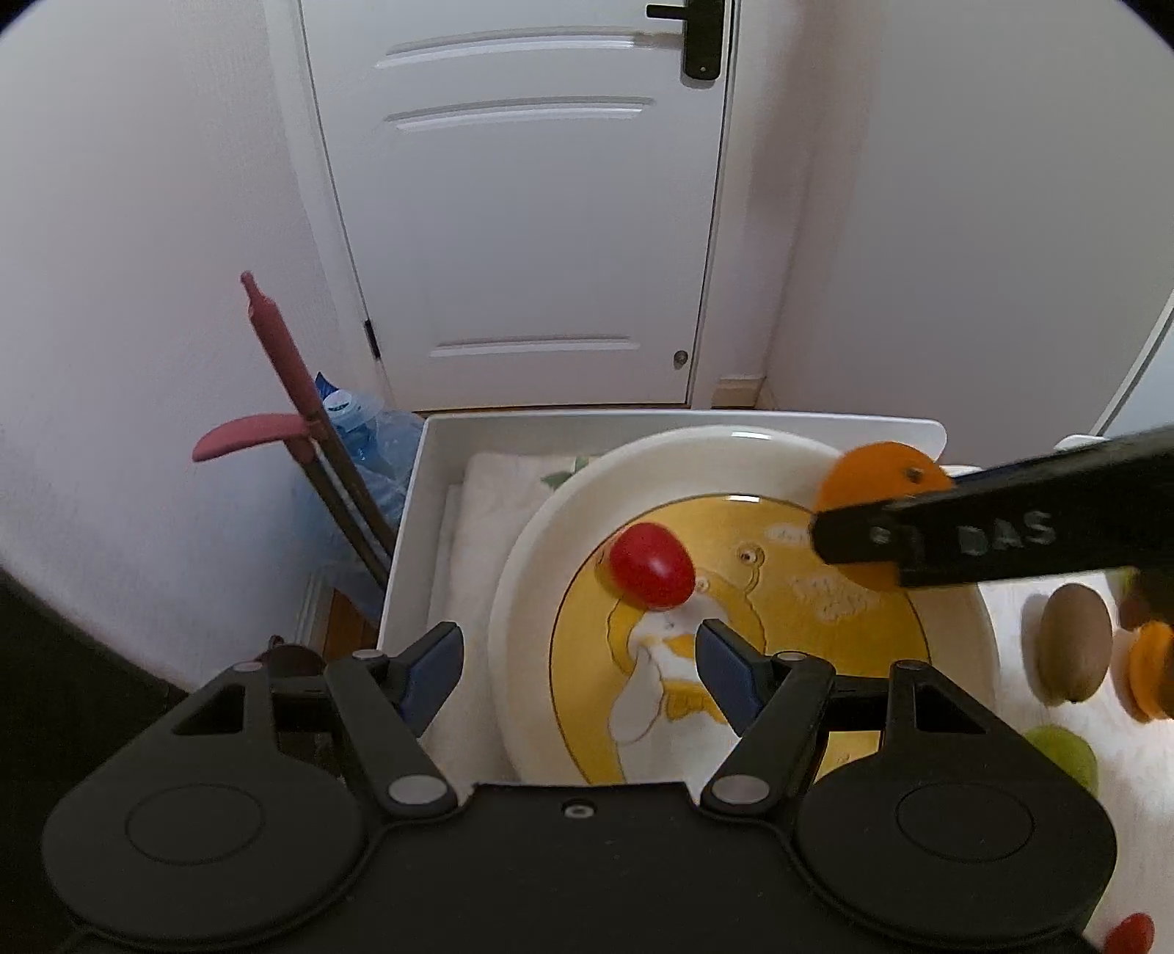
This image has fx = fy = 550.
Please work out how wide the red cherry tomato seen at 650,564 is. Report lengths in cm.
3 cm
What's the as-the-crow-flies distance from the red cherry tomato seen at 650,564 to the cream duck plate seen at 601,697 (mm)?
52 mm
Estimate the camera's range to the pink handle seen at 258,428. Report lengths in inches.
14 in
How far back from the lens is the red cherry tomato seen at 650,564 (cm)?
20 cm
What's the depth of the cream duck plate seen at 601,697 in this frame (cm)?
19 cm
